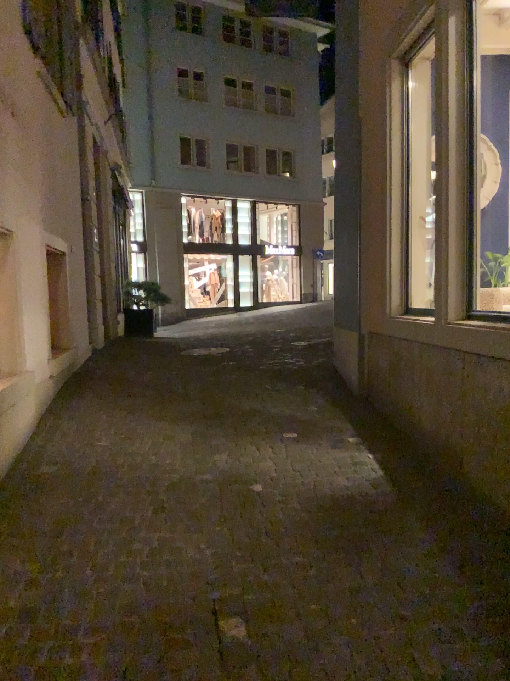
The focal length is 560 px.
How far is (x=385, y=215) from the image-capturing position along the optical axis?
461 centimetres

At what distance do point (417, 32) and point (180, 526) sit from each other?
343 centimetres

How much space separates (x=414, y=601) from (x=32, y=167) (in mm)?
3997

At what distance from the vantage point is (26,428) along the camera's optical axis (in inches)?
157

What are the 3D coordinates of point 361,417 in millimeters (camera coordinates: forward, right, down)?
(4590, 874, 688)

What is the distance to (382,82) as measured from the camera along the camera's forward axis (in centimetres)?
448

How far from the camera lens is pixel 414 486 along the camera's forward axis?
324cm

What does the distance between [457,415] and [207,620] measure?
182cm

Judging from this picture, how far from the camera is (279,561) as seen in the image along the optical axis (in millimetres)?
2549

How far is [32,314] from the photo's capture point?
172 inches

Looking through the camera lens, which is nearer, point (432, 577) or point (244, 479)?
point (432, 577)

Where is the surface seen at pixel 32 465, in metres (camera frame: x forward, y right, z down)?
(3.58, -1.41, 0.84)

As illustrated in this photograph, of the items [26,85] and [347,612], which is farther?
[26,85]

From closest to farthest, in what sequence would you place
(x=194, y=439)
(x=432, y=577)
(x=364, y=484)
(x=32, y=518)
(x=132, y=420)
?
1. (x=432, y=577)
2. (x=32, y=518)
3. (x=364, y=484)
4. (x=194, y=439)
5. (x=132, y=420)

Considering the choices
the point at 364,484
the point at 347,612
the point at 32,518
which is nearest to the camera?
the point at 347,612

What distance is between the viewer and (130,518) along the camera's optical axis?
2.92 m

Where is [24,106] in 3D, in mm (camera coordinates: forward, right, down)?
(4207, -1717, -1689)

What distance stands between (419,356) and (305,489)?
1.22m

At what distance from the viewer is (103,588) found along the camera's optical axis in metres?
2.33

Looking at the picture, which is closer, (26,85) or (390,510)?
(390,510)

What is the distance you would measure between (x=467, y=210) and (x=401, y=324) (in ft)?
3.18

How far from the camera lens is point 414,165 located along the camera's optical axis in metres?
4.38

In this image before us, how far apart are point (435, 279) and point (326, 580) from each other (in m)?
2.01
